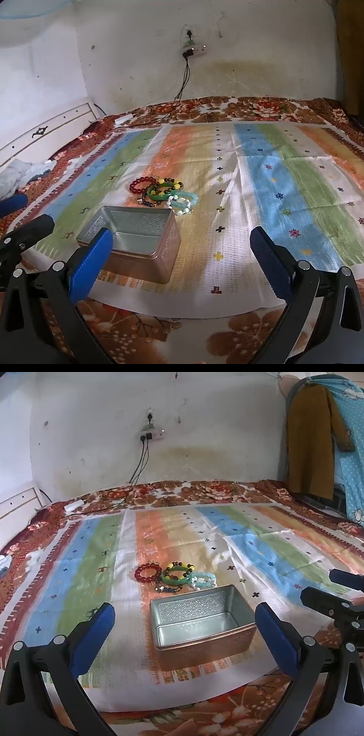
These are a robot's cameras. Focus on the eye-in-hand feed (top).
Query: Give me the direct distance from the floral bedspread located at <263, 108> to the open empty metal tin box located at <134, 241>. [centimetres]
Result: 102.0 centimetres
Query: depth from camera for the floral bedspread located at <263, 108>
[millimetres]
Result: 908 millimetres
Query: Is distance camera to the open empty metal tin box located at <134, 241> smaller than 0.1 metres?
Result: no
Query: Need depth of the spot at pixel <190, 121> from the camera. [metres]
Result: 0.954 metres
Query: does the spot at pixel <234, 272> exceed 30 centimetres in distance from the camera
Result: no
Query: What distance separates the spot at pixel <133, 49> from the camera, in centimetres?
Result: 97.5 centimetres
